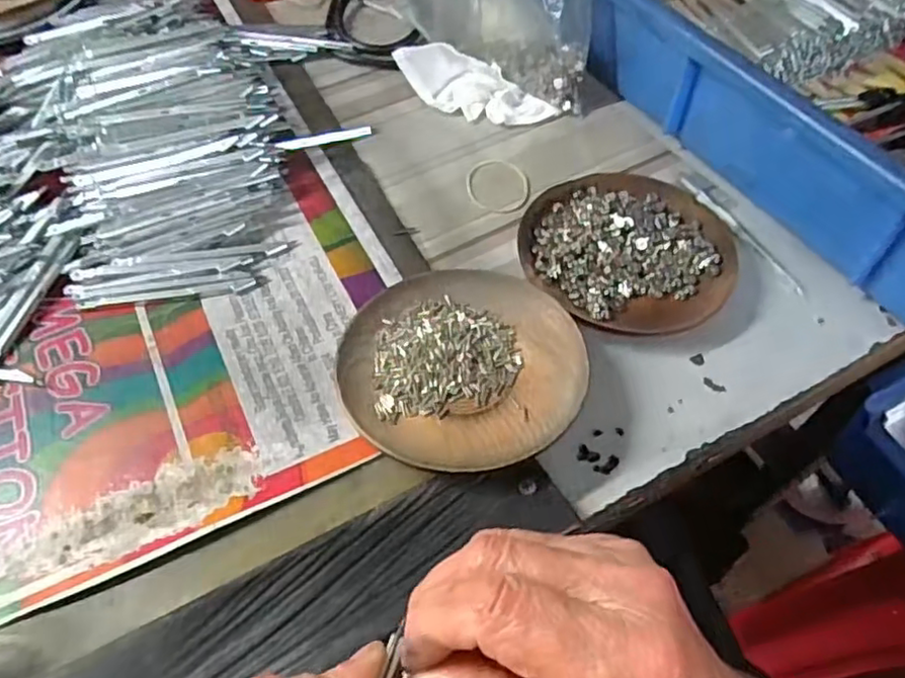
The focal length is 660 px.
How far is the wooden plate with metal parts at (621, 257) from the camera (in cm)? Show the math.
Edge pixels: (517, 252), (737, 252)
Real span ≈ 12.3 cm
Span in pixels = 737 − 517 = 220 px
Depth = focal length × real span / span in pixels = 660 × 12.3 / 220 = 36.9 cm
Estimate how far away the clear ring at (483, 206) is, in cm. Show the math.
Edge pixels: (465, 186), (530, 186)
Real span ≈ 4.1 cm
Span in pixels = 530 − 465 = 65 px
Depth = focal length × real span / span in pixels = 660 × 4.1 / 65 = 41.6 cm
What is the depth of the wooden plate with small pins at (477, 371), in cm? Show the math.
Edge pixels: (335, 371), (589, 371)
Real span ≈ 12.2 cm
Span in pixels = 589 − 335 = 254 px
Depth = focal length × real span / span in pixels = 660 × 12.2 / 254 = 31.7 cm
